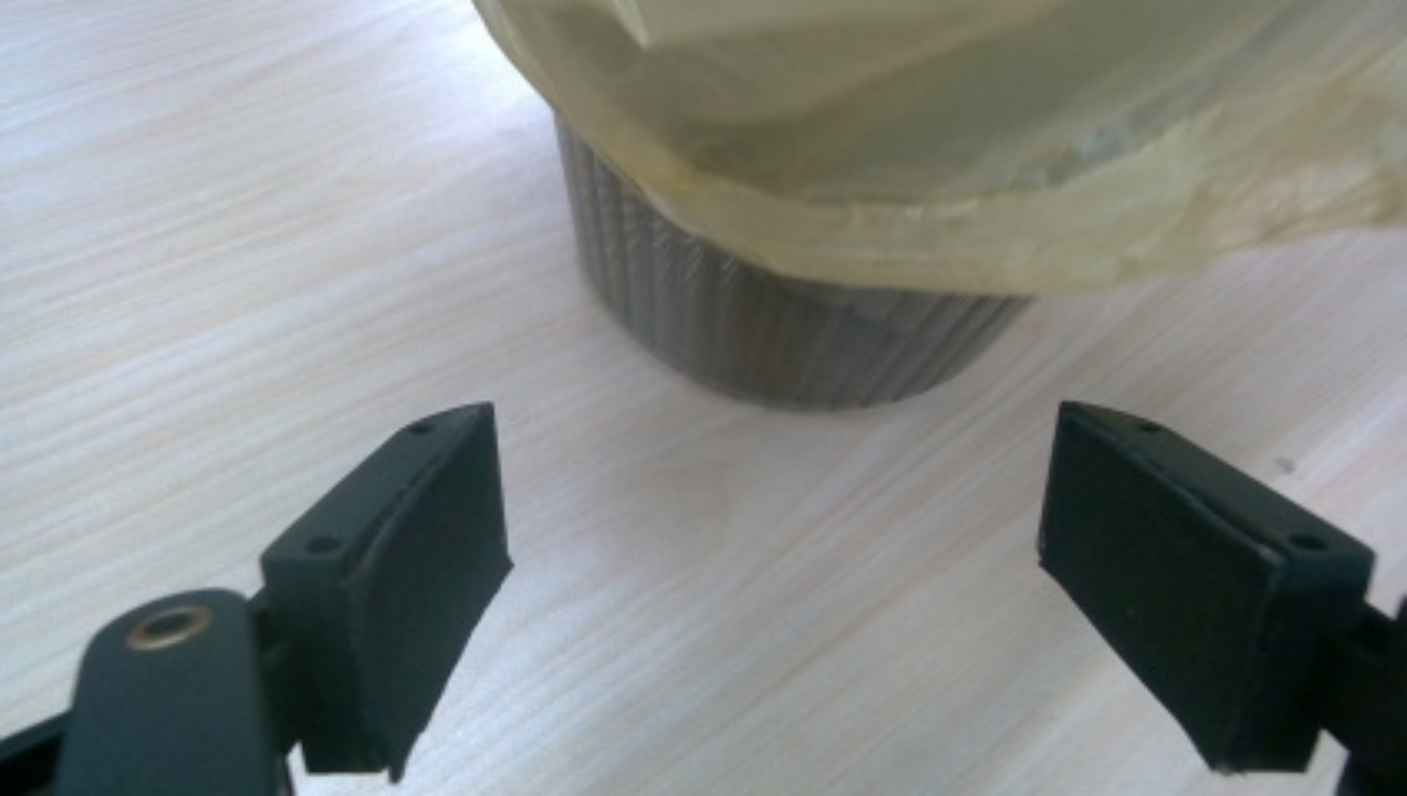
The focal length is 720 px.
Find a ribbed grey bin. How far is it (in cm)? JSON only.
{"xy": [798, 343], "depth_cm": 20.4}
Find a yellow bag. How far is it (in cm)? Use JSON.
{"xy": [930, 144], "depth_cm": 13.1}
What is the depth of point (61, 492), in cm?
20.3
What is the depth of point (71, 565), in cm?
19.5
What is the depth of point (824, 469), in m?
0.231
